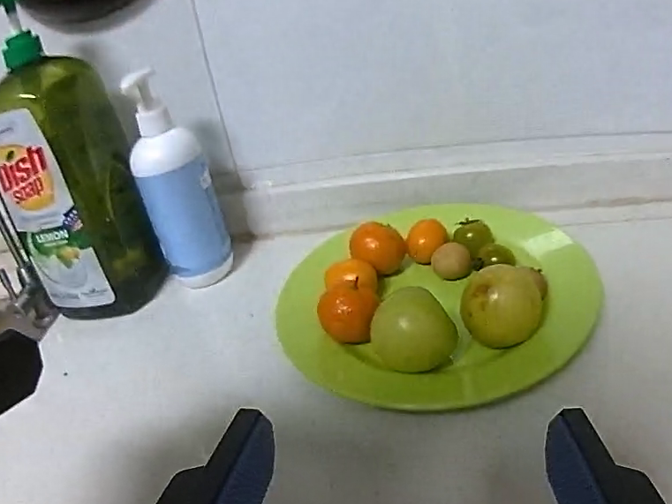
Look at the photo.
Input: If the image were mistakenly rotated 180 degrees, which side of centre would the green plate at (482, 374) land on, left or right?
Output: left
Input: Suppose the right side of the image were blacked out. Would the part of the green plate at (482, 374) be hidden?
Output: yes
